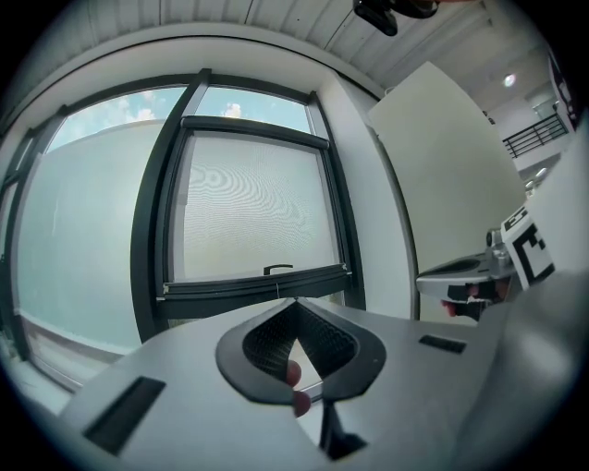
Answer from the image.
**Estimate how far the point at 241,236 lies from the point at 272,126 in the physical scene. [centimeters] Leave out the unit.**
62.6

**Estimate how far the point at 357,216 lies from the point at 349,109 in the physical scene. [centimeters] Leave out the unit.**
68.4

**Estimate how far the point at 412,273 lies from the point at 311,166 in the physical scene. [centimeters] Leave out the unit.**
79.9

